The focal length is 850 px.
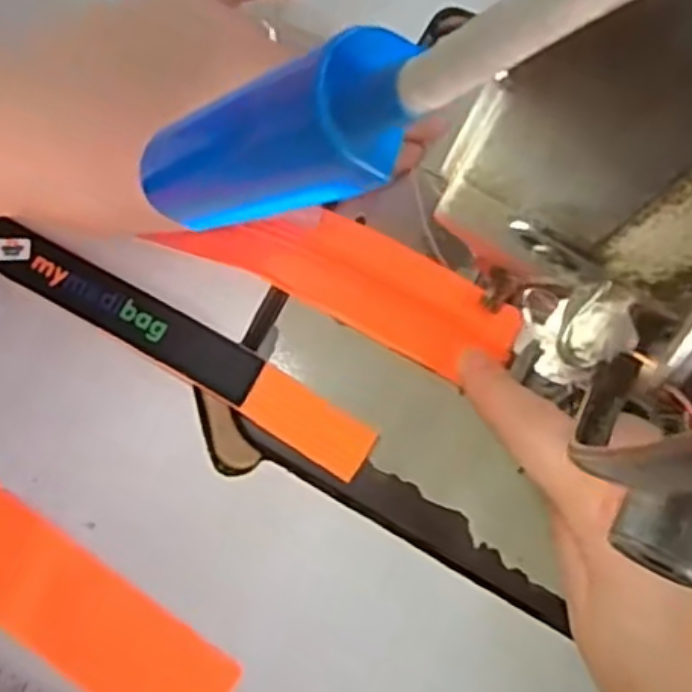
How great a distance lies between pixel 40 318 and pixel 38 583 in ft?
0.286

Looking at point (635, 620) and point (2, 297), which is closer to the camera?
point (635, 620)

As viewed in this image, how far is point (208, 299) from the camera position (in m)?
0.286

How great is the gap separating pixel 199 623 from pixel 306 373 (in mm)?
88

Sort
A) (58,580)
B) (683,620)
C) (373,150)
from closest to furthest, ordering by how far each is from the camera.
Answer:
(373,150), (683,620), (58,580)

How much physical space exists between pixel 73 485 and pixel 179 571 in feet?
0.148

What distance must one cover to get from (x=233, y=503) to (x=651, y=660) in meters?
0.130

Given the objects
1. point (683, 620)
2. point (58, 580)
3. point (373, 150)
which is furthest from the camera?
point (58, 580)

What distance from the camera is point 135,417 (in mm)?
282

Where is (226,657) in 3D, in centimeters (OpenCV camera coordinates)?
(-3.9, 9.9, 27.3)

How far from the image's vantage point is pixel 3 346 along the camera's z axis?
0.283m

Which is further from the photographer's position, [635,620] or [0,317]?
[0,317]

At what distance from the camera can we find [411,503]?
0.287 metres

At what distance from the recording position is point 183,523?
11.01 inches

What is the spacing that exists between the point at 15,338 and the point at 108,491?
0.061m

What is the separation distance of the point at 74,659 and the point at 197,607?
0.042 meters

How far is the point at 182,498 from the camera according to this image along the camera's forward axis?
28.1cm

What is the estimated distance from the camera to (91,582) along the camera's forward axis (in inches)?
10.76

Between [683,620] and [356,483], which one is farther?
[356,483]

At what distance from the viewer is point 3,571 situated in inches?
10.64

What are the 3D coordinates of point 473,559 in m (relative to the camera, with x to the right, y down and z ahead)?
(0.040, 0.069, 0.286)

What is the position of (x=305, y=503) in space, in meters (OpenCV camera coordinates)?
(-0.015, 0.052, 0.283)

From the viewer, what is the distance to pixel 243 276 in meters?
0.291
